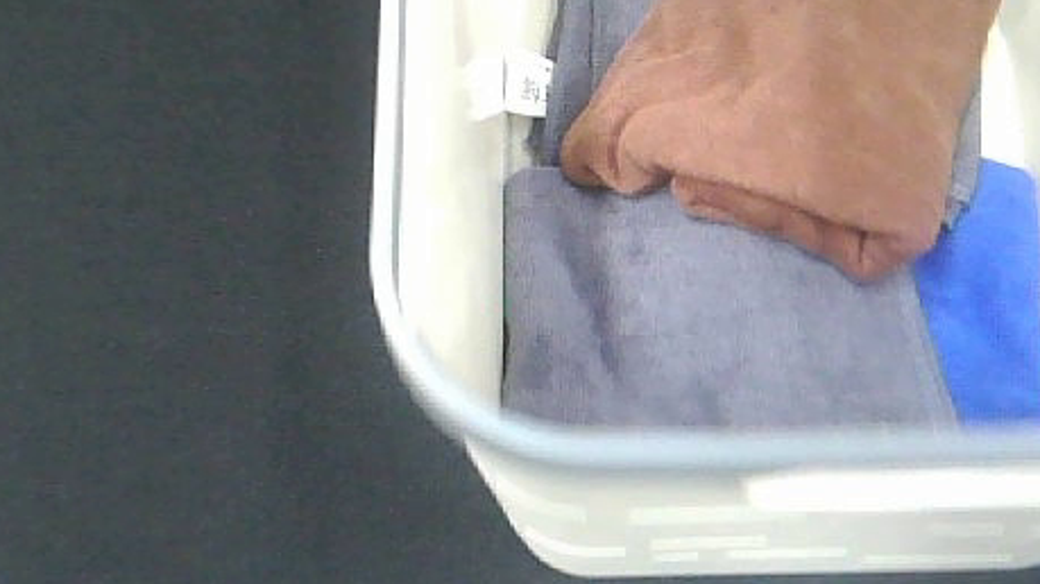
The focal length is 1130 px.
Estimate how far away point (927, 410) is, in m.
0.40
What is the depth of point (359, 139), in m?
0.51
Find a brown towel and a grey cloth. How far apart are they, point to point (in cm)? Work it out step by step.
Brown towel: at (796, 89), depth ≈ 39.7 cm
Grey cloth: at (655, 315), depth ≈ 41.7 cm
Difference in the image plane ≈ 8.9 cm
Depth difference = 41.7 − 39.7 = 2.0 cm
Total distance = √(difference in the image plane² + depth difference²) = √(8.9² + 2.0²) = 9.1 cm
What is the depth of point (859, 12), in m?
0.42
